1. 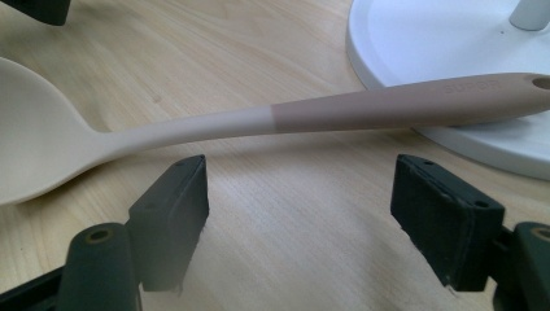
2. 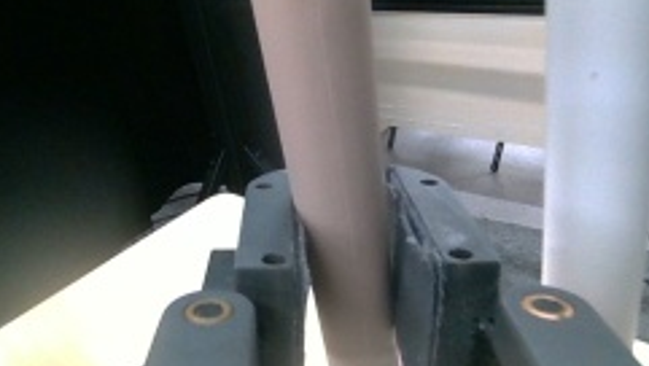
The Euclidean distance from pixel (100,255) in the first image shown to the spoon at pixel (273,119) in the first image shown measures 0.089 m.
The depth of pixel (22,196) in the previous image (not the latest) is 0.135 m.
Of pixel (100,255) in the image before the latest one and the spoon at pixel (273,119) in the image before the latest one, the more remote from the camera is the spoon at pixel (273,119) in the image before the latest one.
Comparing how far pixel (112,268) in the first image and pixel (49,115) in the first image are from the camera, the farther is pixel (49,115) in the first image.
